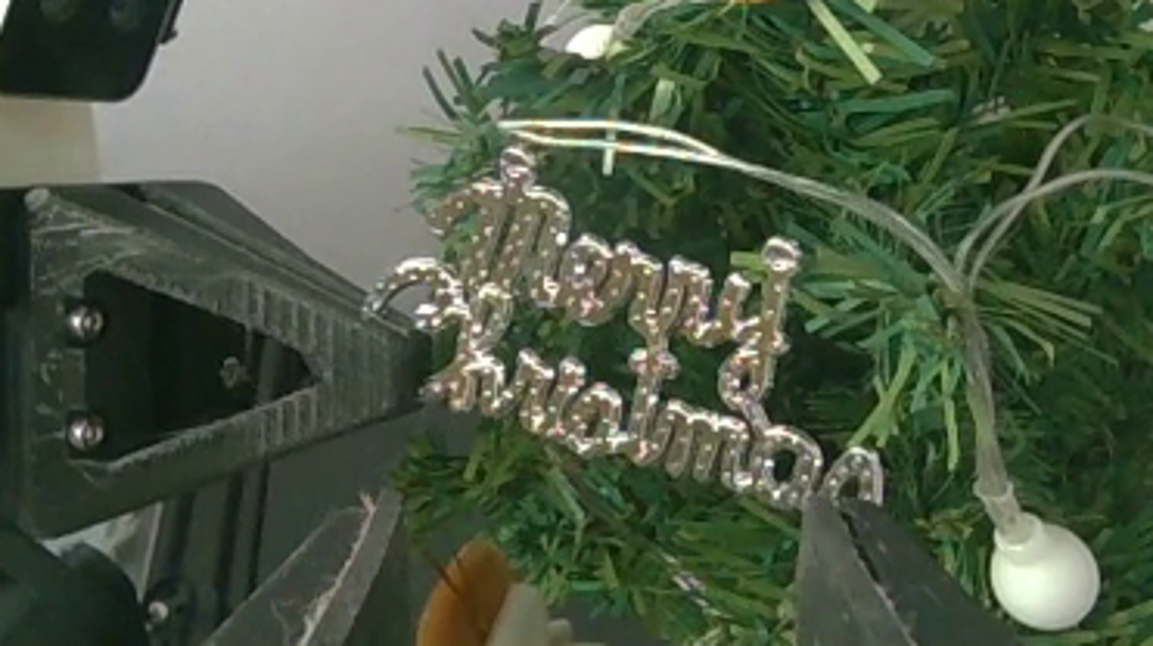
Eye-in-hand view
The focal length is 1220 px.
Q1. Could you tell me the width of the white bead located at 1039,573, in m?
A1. About 0.015 m

